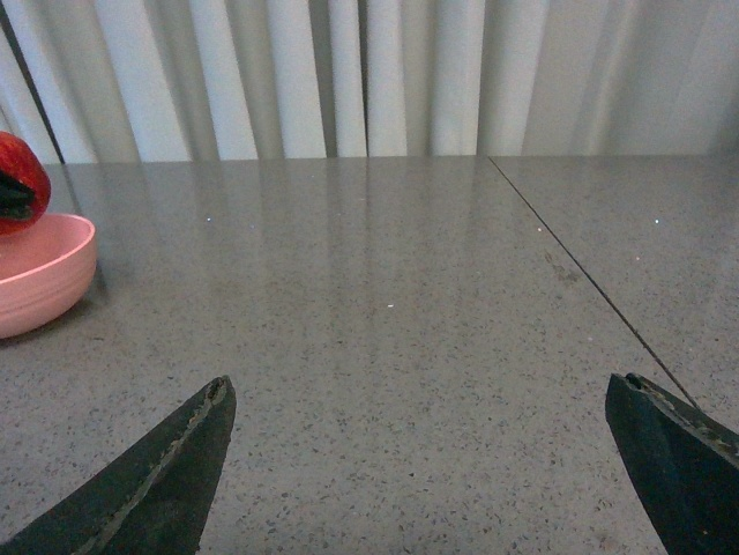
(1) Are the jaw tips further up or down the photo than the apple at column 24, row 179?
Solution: down
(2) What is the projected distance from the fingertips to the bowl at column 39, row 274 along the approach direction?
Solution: 17.8cm
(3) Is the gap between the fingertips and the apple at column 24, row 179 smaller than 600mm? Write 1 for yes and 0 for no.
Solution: 1
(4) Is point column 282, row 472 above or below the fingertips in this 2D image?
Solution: below
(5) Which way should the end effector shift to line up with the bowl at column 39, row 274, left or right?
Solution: left
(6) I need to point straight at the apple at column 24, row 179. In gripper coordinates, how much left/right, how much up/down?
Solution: left 26.1cm and down 3.2cm
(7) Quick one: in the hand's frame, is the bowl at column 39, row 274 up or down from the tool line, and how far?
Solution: down 7.1cm
